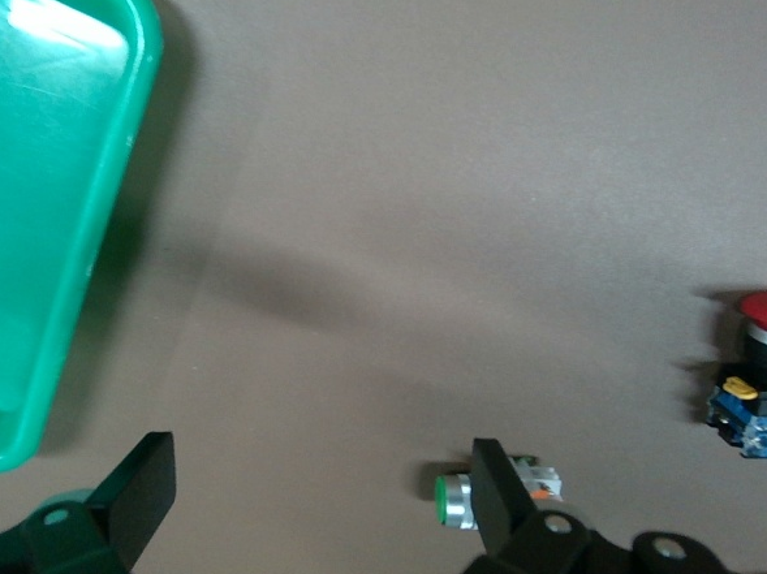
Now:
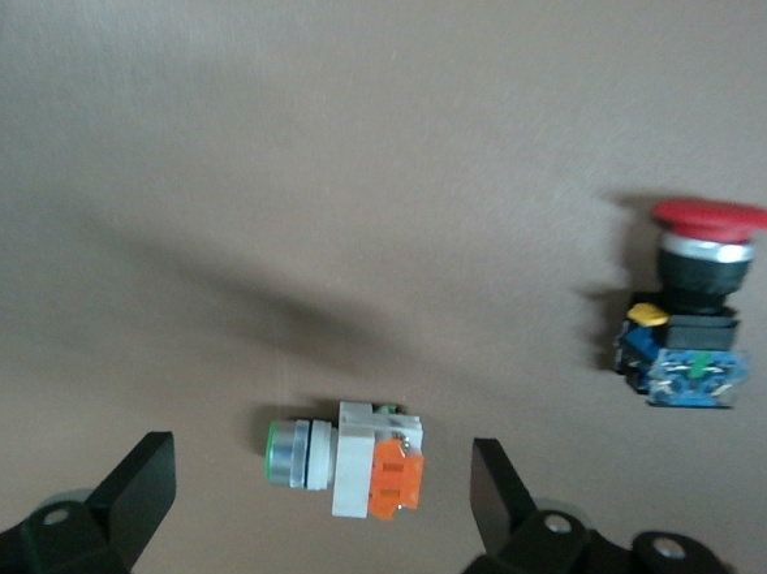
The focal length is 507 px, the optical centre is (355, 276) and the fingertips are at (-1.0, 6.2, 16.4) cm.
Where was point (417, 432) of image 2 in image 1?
[556, 482]
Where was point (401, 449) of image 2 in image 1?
[548, 498]
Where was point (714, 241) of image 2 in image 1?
out of view
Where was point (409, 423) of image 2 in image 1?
[547, 474]
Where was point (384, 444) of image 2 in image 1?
[536, 495]
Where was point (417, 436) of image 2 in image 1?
[557, 486]
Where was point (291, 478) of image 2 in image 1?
[462, 522]
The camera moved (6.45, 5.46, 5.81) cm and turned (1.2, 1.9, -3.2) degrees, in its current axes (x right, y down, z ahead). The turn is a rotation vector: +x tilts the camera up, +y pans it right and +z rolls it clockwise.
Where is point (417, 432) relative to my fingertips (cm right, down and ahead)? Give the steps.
In image 1: (556, 482)
Lens distortion: small
With the camera's turn undone = (556, 482) rotated by (-1.2, -1.9, 3.2) degrees = (526, 502)
Parallax in x = 526 - 417 = 109 px
Pixels from centre = 526 - 355 = 171 px
Depth = (focal length × move right - pixels from centre × move ahead) / parallax = (507 × 6.45 - 171 × 5.81) / 109 = (3270.15 - 993.51) / 109 = 2276.64 / 109 = 20.9 cm
Right of the camera = (x - centre x) × depth / focal length = (417 - 355) × 20.9 / 507 = 2.6 cm
Down from the camera = (y - centre y) × depth / focal length = (432 - 276) × 20.9 / 507 = 6.4 cm
Offset = (right, down, depth) - fingertips = (2.6, 6.4, 20.9) - (-1.0, 6.2, 16.4) = (3.6, 0.2, 4.5) cm
Would closing now pinch that exact spot? no
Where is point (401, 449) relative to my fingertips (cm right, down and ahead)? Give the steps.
In image 1: (548, 498)
Lens distortion: small
With the camera's turn undone = (548, 498) rotated by (-1.2, -1.9, 3.2) degrees = (518, 518)
Parallax in x = 518 - 401 = 117 px
Pixels from centre = 518 - 355 = 163 px
Depth = (focal length × move right - pixels from centre × move ahead) / parallax = (507 × 6.45 - 163 × 5.81) / 117 = (3270.15 - 947.03) / 117 = 2323.12 / 117 = 19.9 cm
Right of the camera = (x - centre x) × depth / focal length = (401 - 355) × 19.9 / 507 = 1.8 cm
Down from the camera = (y - centre y) × depth / focal length = (449 - 276) × 19.9 / 507 = 6.8 cm
Offset = (right, down, depth) - fingertips = (1.8, 6.8, 19.9) - (-1.0, 6.2, 16.4) = (2.8, 0.6, 3.5) cm
Would closing now pinch that exact spot? no
